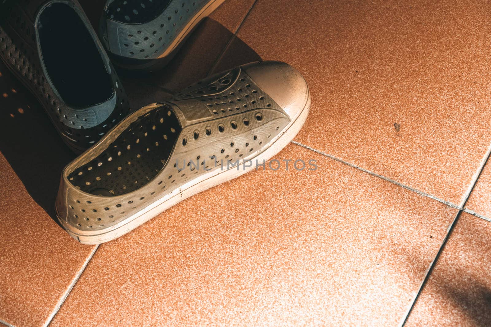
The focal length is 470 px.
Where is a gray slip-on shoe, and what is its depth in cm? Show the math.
Location: (181, 149)
Opposite edges: (58, 216), (303, 81)
Span in the image = √((303 - 58)² + (216 - 81)²) = 280 px
Physical span ≈ 26.1 cm
Depth = focal length · physical span / span in the image = 470 · 26.1 / 280 = 43.8 cm
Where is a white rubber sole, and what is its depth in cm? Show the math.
Location: (190, 188)
Opposite edges: (82, 242), (308, 113)
Span in the image = √((308 - 82)² + (242 - 113)²) = 260 px
Physical span ≈ 25.6 cm
Depth = focal length · physical span / span in the image = 470 · 25.6 / 260 = 46.3 cm
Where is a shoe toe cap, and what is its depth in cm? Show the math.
Location: (280, 84)
Opposite edges: (251, 62), (305, 105)
Span in the image = √((305 - 251)² + (105 - 62)²) = 69 px
Physical span ≈ 6.9 cm
Depth = focal length · physical span / span in the image = 470 · 6.9 / 69 = 47.0 cm
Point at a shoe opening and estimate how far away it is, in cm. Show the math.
Location: (131, 156)
Opposite edges: (84, 191), (177, 119)
Span in the image = √((177 - 84)² + (191 - 119)²) = 118 px
Physical span ≈ 10.9 cm
Depth = focal length · physical span / span in the image = 470 · 10.9 / 118 = 43.4 cm
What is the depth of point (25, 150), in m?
0.50
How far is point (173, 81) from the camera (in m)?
0.54
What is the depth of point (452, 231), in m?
0.47
